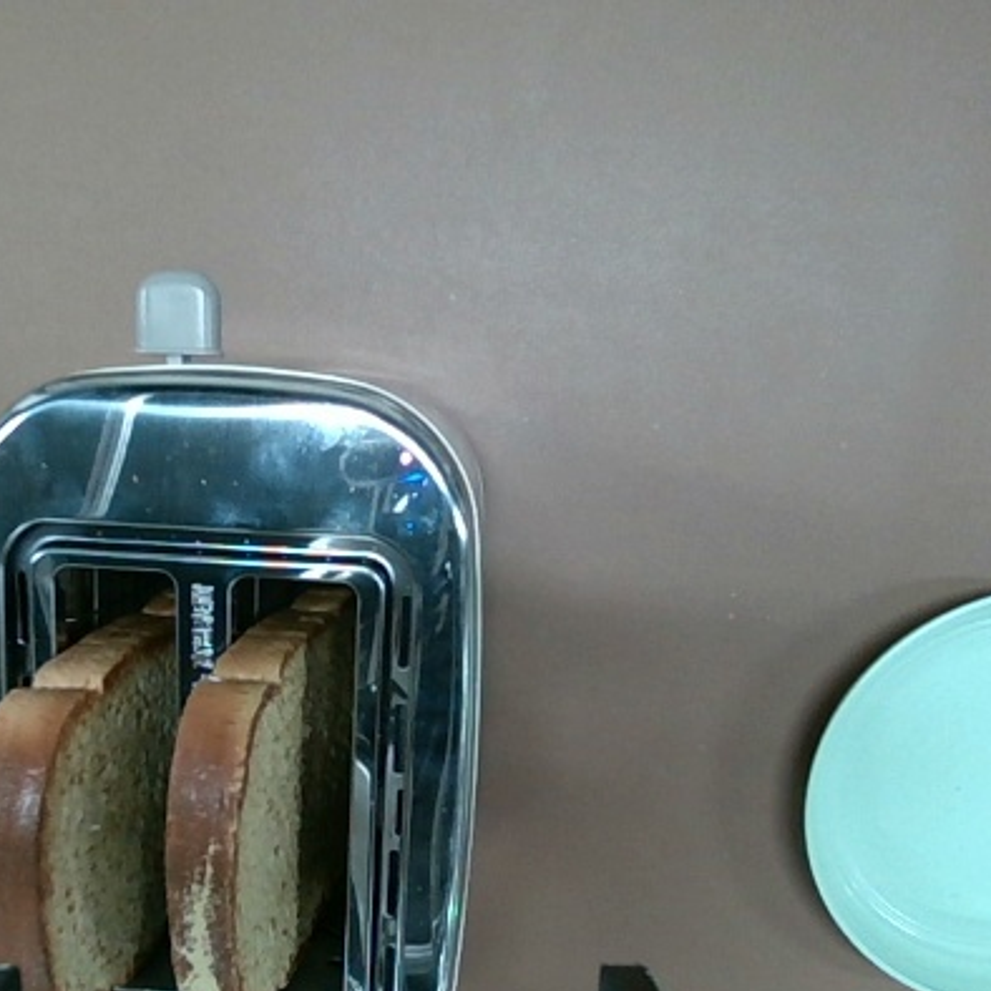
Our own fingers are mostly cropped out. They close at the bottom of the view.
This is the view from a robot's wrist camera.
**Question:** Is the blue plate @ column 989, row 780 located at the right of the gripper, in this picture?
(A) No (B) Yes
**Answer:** B

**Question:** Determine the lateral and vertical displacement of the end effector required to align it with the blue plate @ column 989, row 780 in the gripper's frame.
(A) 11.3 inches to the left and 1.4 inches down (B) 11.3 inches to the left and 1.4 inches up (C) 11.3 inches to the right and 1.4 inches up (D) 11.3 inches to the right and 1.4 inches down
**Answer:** D

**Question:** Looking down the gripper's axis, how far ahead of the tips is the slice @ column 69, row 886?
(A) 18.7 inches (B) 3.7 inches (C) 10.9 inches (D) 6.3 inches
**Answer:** B

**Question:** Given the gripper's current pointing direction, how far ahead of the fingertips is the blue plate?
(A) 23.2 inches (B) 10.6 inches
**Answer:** B

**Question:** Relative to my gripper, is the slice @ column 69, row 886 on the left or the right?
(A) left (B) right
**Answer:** A

